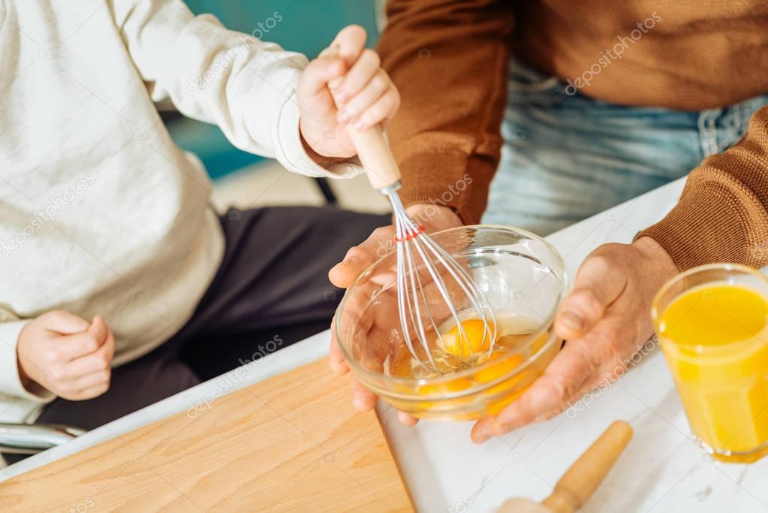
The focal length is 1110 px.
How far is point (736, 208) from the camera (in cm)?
81.3
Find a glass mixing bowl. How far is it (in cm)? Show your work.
Location: (508, 297)
Edges: (354, 372), (564, 278)
Apparent span = sqrt((564 - 354)^2 + (372 - 278)^2) = 230 px
True span: about 16.1 cm
Distance from the camera = focal length * true span / apparent span = 1110 * 16.1 / 230 = 77.7 cm
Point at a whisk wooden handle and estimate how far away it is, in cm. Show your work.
Location: (372, 150)
Edges: (325, 49), (390, 187)
Apparent span = sqrt((390 - 325)^2 + (187 - 49)^2) = 153 px
True span: about 9.6 cm
Distance from the camera = focal length * true span / apparent span = 1110 * 9.6 / 153 = 69.6 cm
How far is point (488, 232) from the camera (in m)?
0.811
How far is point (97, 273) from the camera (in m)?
1.029
